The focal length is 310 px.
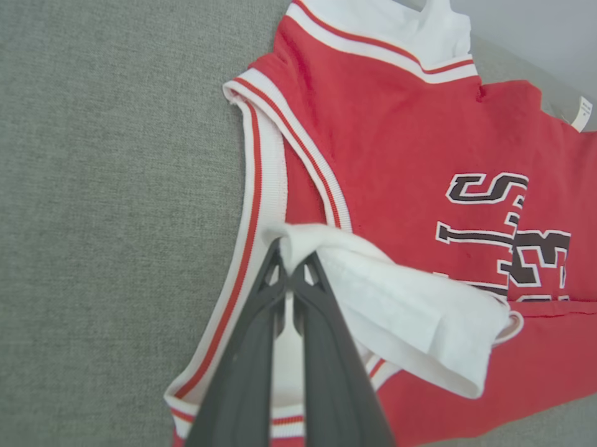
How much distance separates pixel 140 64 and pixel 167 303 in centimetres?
10.6

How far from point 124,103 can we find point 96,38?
3.4 cm

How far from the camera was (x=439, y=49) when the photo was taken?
21.6cm

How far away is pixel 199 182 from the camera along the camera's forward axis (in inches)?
5.17

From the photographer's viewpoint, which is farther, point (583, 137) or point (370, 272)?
point (583, 137)

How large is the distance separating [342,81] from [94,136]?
0.426ft

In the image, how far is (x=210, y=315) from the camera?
12.5cm

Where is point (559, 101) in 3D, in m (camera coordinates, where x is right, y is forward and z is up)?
(0.268, 0.309, 0.126)

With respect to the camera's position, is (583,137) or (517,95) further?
(583,137)

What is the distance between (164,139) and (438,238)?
157mm

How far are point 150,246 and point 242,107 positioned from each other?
0.249 ft

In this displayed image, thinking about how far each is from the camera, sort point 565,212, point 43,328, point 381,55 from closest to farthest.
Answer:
point 43,328 < point 381,55 < point 565,212

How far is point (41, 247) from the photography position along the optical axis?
0.346 ft

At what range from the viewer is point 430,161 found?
192 mm

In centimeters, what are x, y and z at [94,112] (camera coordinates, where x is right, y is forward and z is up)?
(-8.5, 11.9, 4.6)

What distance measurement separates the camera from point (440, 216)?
185 mm

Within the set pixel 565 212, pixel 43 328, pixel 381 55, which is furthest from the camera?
pixel 565 212

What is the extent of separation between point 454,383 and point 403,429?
54 mm

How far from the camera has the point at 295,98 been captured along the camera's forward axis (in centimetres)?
15.4

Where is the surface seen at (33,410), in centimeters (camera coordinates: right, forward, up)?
(-9.3, 9.9, -6.6)

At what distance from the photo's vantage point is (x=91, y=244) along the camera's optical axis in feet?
0.37

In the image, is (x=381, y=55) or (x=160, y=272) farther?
(x=381, y=55)

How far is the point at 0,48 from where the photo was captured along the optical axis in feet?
0.36
